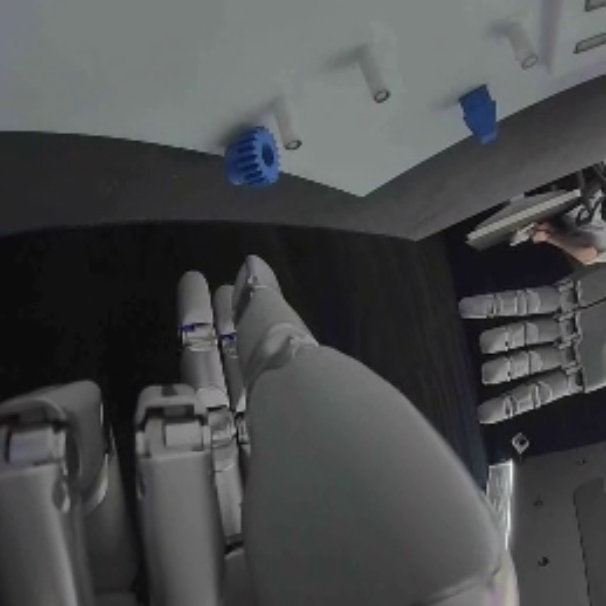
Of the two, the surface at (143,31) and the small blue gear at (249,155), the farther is the small blue gear at (249,155).
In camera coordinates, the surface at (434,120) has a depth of 19.0 centimetres.
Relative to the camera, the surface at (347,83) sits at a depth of 13.6 centimetres.
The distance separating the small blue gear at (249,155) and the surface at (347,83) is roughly 5.3 centimetres.
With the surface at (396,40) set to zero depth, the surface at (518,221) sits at 155.3 centimetres.
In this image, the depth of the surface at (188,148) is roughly 13.7 centimetres.
